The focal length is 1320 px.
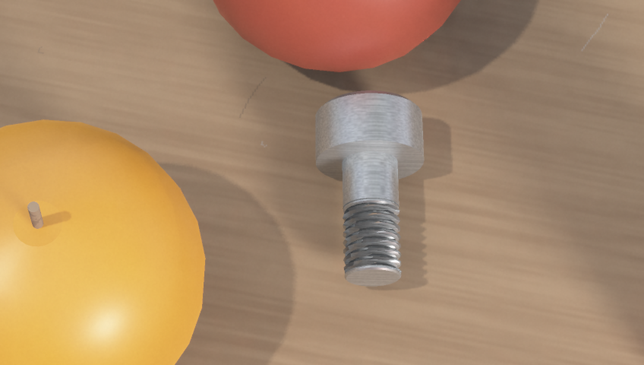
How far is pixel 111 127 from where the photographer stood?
38.2 cm

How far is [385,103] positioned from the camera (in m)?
0.36

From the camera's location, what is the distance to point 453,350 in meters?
0.37

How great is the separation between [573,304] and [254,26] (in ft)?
0.39

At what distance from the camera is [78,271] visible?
293 millimetres

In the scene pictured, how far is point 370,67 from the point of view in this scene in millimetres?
371

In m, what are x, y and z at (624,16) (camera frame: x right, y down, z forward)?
(0.095, -0.052, 0.414)

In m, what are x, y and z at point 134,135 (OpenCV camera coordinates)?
(-0.054, -0.014, 0.381)

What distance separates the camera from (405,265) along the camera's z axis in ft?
1.23

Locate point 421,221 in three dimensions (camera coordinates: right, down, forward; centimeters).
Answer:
(2.9, 1.1, 38.0)

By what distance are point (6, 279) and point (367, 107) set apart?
0.12 meters

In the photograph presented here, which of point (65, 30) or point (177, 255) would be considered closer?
point (177, 255)

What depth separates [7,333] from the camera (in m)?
0.29

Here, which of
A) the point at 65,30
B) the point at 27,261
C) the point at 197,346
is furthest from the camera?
the point at 65,30

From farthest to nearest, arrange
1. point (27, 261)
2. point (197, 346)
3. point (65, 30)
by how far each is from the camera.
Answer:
point (65, 30) → point (197, 346) → point (27, 261)

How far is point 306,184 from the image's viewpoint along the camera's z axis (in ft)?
1.25

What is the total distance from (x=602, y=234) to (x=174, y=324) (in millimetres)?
140

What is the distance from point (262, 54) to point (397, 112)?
0.06 m

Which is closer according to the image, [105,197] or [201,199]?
[105,197]

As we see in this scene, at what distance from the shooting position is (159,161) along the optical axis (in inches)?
14.92

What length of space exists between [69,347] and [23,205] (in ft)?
0.11

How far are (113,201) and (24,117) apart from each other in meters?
0.09

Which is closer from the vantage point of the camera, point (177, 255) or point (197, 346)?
point (177, 255)
